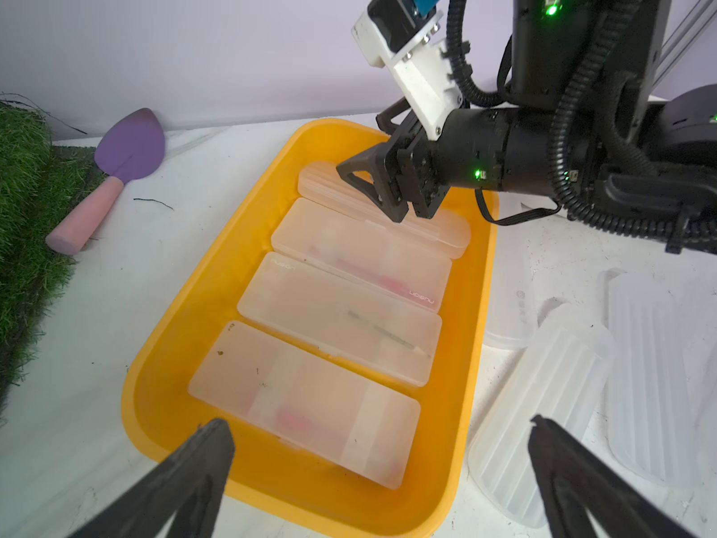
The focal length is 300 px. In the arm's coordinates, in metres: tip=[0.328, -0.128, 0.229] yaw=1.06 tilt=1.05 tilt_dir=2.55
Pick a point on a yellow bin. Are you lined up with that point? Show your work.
Yellow bin: pixel (281, 479)
Spot straight below the gripper: (357, 459)
Offset right in the picture ≈ -0.056 m
Offset up in the picture ≈ -0.012 m
Picture right, in the arm's axes = (cos(yaw), sin(yaw)) = (cos(1.06), sin(1.06)) = (0.489, 0.872)
Picture up, in the arm's axes = (-sin(yaw), cos(yaw)) = (-0.872, 0.489)
Move = offset right × picture right + offset up × picture up = -0.056 × (0.489, 0.872) + (-0.012) × (-0.872, 0.489) = (-0.017, -0.055) m
Target = tip + move = (0.328, -0.128) + (-0.017, -0.055) = (0.311, -0.183) m
Distance to move = √((-0.017)² + (-0.055)²) = 0.058 m
Lined up (within 0.02 m)? 0.058 ≥ 0.02, so no
